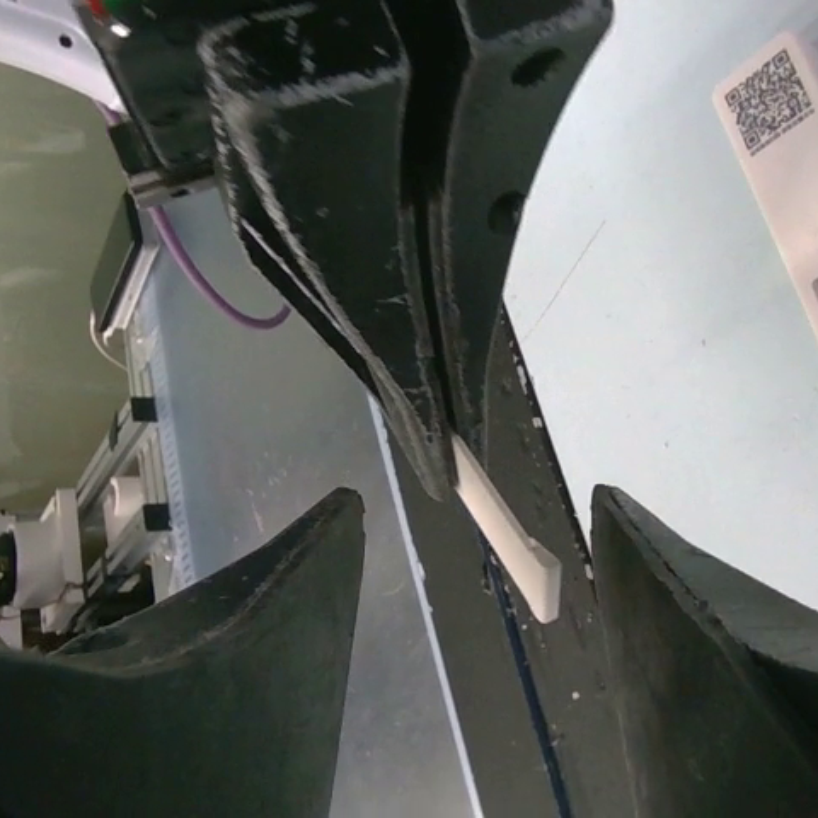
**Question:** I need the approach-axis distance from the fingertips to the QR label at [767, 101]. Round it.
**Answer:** around 7 in

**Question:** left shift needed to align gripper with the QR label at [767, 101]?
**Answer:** nope

